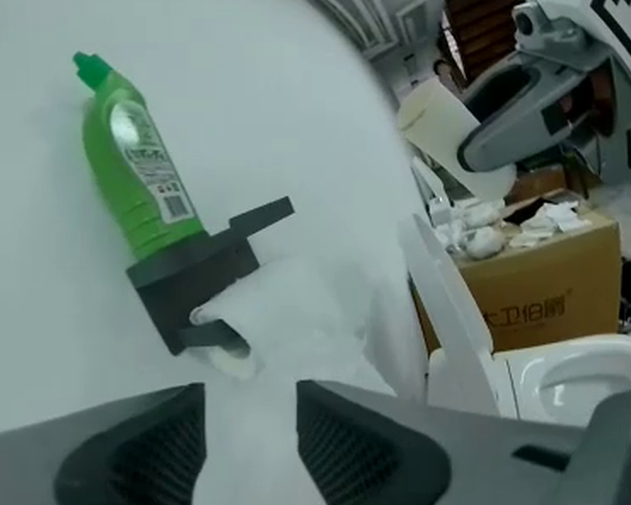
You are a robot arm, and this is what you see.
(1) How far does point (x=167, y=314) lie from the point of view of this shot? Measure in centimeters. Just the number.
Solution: 21.9
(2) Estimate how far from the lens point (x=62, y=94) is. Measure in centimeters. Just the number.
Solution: 15.7
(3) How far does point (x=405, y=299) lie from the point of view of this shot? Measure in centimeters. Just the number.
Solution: 95.9
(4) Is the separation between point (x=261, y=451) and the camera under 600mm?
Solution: yes
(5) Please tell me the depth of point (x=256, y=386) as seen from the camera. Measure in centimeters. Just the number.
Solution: 29.7
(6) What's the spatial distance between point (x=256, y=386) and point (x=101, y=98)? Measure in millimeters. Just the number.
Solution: 364
